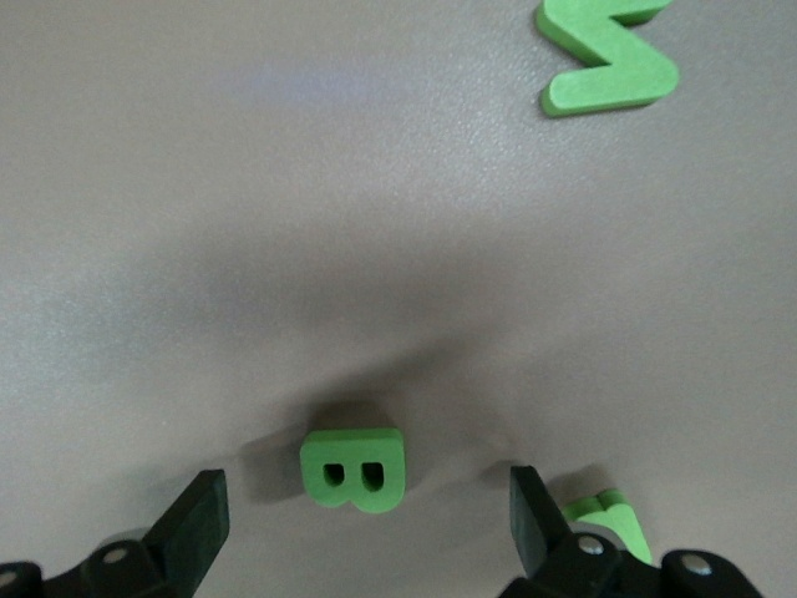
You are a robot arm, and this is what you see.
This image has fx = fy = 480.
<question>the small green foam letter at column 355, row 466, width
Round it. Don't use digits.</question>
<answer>Three centimetres.</answer>
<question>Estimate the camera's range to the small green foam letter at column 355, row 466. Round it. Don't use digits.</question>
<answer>Fourteen centimetres.</answer>
